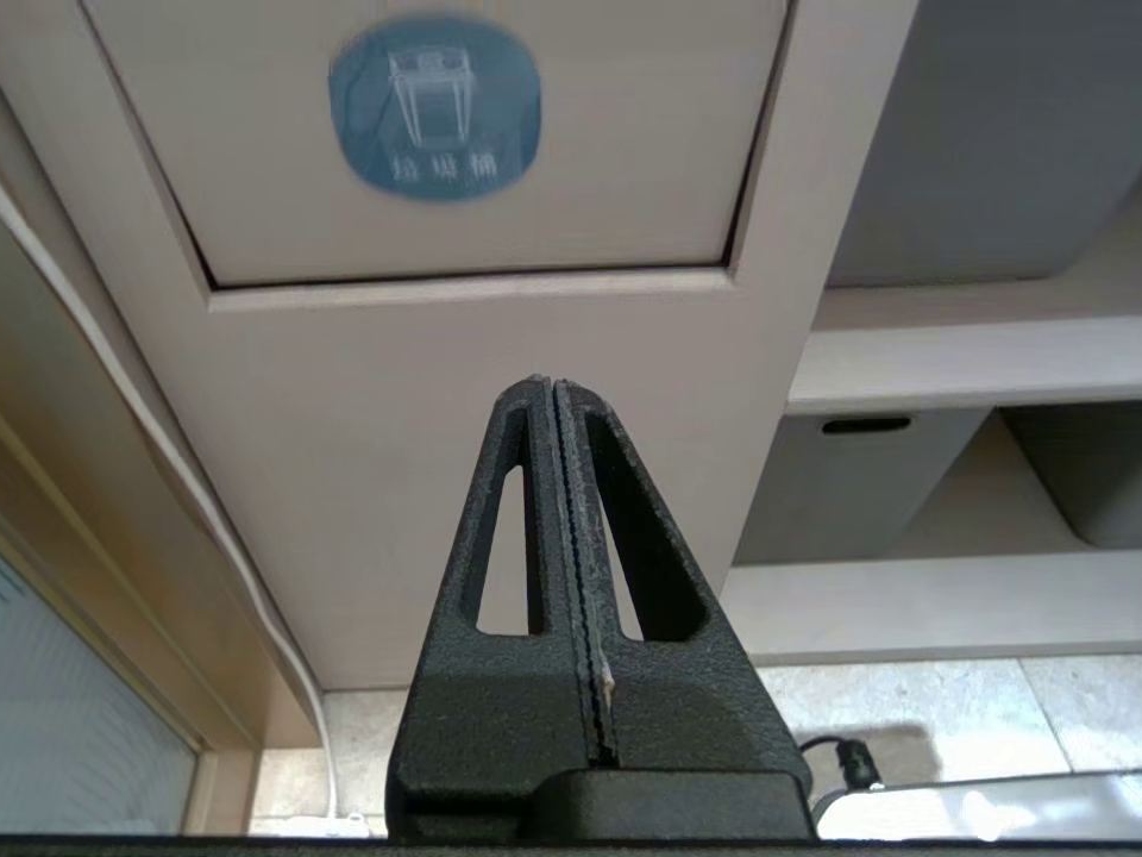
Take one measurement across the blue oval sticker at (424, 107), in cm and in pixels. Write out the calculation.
Real size ≈ 9.6 cm
Endpoints: (331, 107), (539, 107)
Size in pixels = 539 − 331 = 208 px
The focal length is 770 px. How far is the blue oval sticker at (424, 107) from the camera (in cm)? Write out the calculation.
Distance from the camera = focal length × real size ÷ size in pixels = 770 × 9.6 ÷ 208 = 35.5 cm
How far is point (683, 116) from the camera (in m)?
0.36
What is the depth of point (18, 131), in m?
0.35
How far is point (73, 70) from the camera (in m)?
0.33
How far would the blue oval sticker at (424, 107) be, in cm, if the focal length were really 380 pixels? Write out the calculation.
Distance from the camera = focal length × real size ÷ size in pixels = 380 × 9.6 ÷ 208 = 17.5 cm
